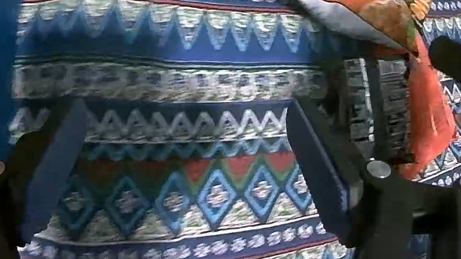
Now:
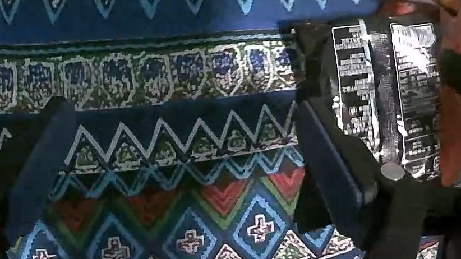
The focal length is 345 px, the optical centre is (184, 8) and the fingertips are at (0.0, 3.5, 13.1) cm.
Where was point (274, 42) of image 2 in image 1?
[310, 70]
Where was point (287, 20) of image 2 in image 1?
[317, 57]
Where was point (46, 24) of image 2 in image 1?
[182, 49]
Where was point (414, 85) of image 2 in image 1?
[393, 94]
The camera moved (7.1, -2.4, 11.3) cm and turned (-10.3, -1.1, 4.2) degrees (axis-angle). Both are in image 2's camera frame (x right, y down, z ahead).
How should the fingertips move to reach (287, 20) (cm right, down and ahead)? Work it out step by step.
In image 1: (317, 57)
Lens distortion: too large to triangulate
Depth: about 18.0 cm
Right of the camera: about 5.6 cm
Down from the camera: about 0.6 cm
From the fingertips = (right, down, depth) - fingertips = (5.6, 0.6, 18.0) - (0.0, 3.5, 13.1) = (5.6, -2.9, 4.9) cm
Between the fingers? no
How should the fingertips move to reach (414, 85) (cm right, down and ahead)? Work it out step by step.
In image 1: (393, 94)
Lens distortion: noticeable, but triangulation still works here
Without the rotation = (393, 94) rotated by (10.3, 1.1, -4.2) degrees = (400, 16)
Shift in y = 16 - 85 = -69 px
Pixels from centre = 16 - 8 = 8 px
Depth = (focal length * move down - pixels from centre * move ahead) / shift = (345 * (-2.4) - 8 * 11.3) / (-69) = (-828 - 90.4) / (-69) = -918.4 / (-69) = 13.3 cm
Right of the camera: about 10.9 cm
Down from the camera: about 3.6 cm
From the fingertips = (right, down, depth) - fingertips = (10.9, 3.6, 13.3) - (0.0, 3.5, 13.1) = (10.9, 0.1, 0.2) cm
Between the fingers? no
